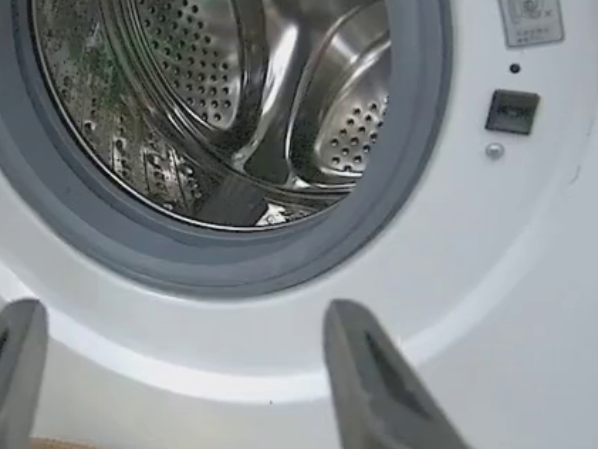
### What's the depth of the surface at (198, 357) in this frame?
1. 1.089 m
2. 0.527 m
2

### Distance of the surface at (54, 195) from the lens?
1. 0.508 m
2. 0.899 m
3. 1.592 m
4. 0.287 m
1

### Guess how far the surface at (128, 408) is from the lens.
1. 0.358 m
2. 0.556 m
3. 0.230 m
2

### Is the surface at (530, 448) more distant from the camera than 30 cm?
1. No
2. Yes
2

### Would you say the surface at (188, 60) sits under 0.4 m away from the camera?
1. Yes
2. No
2

